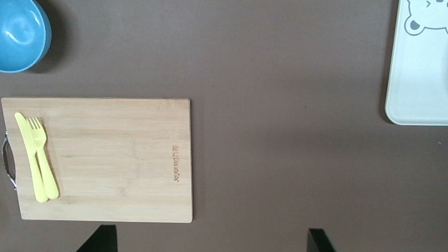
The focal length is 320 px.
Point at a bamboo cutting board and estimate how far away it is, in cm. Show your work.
Location: (113, 162)
Edges: (14, 159), (192, 161)
Size in the image = √((192 − 14)² + (161 − 159)²) = 178 px
Actual size ≈ 32.9 cm
Distance = focal length × actual size ÷ size in the image = 320 × 32.9 ÷ 178 = 59.1 cm
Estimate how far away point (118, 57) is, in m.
0.555
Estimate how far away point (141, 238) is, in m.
0.639
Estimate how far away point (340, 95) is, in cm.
57.2
